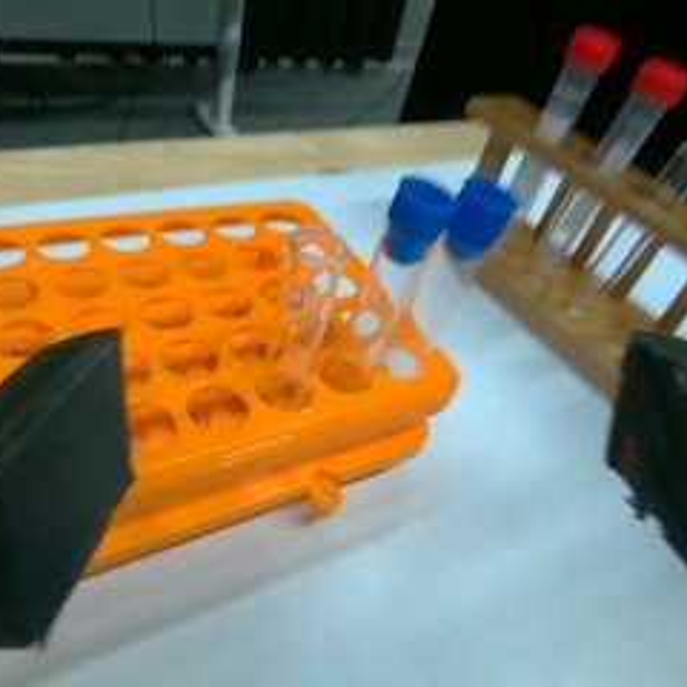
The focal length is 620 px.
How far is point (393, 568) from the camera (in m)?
0.211
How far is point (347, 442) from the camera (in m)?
0.198
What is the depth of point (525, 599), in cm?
21.2
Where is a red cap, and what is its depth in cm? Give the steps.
Position in the image: (662, 78)
Edges: (640, 68), (686, 92)
Size in pixels = sqrt((686 - 640)**2 + (92 - 68)**2) = 52 px
Actual size ~ 2.1 cm
Depth = focal length * actual size / size in pixels = 620 * 2.1 / 52 = 25.0 cm
